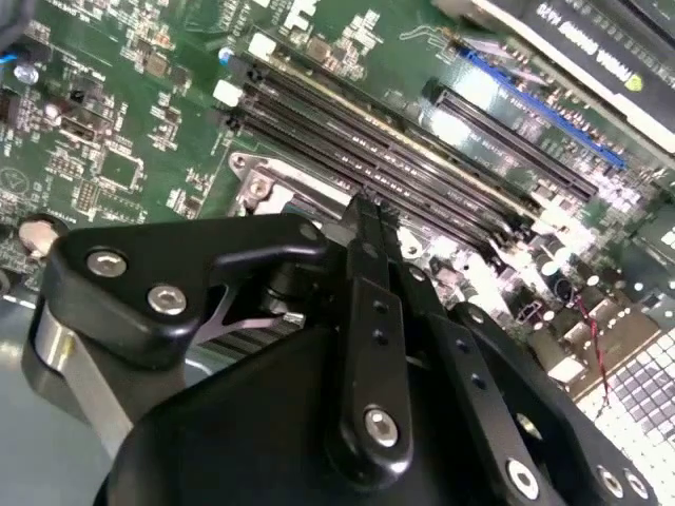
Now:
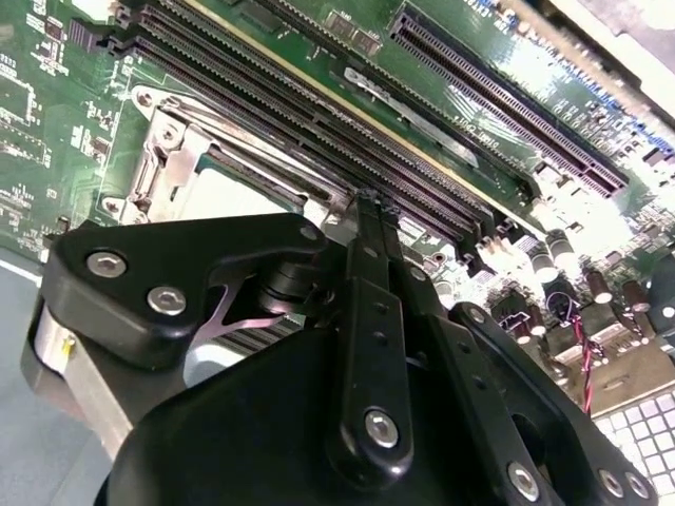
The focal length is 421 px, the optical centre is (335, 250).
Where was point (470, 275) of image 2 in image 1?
[498, 275]
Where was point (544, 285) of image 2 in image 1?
[548, 277]
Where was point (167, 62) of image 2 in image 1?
[265, 132]
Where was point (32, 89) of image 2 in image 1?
[141, 162]
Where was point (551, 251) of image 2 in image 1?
[549, 250]
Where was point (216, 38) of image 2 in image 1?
[302, 113]
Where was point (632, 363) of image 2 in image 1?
[622, 330]
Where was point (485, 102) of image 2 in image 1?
[498, 143]
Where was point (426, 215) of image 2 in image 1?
[457, 232]
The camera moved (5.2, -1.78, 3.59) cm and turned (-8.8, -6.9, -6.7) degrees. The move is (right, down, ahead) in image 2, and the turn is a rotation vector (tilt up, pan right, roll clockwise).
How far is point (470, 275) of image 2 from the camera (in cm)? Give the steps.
Same point in image 1: (498, 275)
Lens distortion: small
With the camera's turn undone = (498, 275) rotated by (8.8, 6.9, 6.7) degrees = (559, 233)
Disparity in x = 559 - 470 = 89 px
Pixels from centre = 559 - 335 = 224 px
Depth = (focal length * move right - pixels from centre * move ahead) / disparity = (421 * 5.2 - 224 * 3.59) / 89 = (2189.2 - 804.16) / 89 = 1385.04 / 89 = 15.6 cm
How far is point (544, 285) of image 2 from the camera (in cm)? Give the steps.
Same point in image 1: (548, 277)
Lens distortion: small
With the camera's turn undone = (548, 277) rotated by (8.8, 6.9, 6.7) degrees = (614, 241)
Disparity in x = 614 - 544 = 70 px
Pixels from centre = 614 - 335 = 279 px
Depth = (focal length * move right - pixels from centre * move ahead) / disparity = (421 * 5.2 - 279 * 3.59) / 70 = (2189.2 - 1001.61) / 70 = 1187.59 / 70 = 17.0 cm
